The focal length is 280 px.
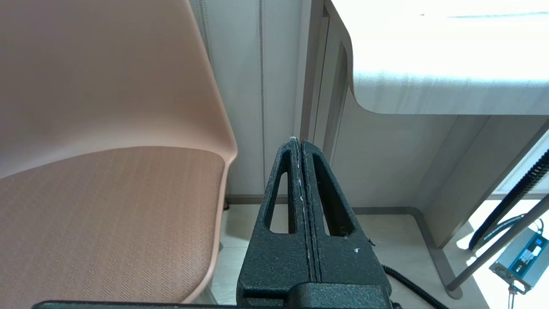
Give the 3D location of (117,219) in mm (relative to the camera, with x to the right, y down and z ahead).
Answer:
(-258, 100, 452)

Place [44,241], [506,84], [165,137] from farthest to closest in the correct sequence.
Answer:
[165,137] > [44,241] > [506,84]

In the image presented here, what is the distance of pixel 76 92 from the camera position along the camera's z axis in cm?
52.8

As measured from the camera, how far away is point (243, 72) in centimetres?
74.0

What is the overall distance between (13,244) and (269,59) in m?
0.620

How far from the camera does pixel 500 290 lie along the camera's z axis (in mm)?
878

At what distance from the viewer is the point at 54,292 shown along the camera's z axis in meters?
0.379

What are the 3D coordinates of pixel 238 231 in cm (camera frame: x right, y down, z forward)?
(-14.9, 29.4, 111.2)

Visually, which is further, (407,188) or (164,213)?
(407,188)

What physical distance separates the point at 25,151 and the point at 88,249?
11.45 inches

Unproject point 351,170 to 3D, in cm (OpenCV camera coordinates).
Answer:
(26.5, 4.2, 96.9)

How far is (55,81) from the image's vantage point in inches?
19.84

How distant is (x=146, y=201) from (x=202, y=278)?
0.176m

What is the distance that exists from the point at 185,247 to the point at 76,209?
21.8 centimetres

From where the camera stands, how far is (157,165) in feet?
1.718

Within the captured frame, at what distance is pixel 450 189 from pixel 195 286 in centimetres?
95.6

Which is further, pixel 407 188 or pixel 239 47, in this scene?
pixel 407 188

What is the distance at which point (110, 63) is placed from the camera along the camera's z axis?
505 millimetres

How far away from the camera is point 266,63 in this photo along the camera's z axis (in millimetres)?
720

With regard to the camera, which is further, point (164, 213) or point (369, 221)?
point (369, 221)

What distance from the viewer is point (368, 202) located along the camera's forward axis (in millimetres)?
1132

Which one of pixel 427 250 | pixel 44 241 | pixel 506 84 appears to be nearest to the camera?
pixel 506 84

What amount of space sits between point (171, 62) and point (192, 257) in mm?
351
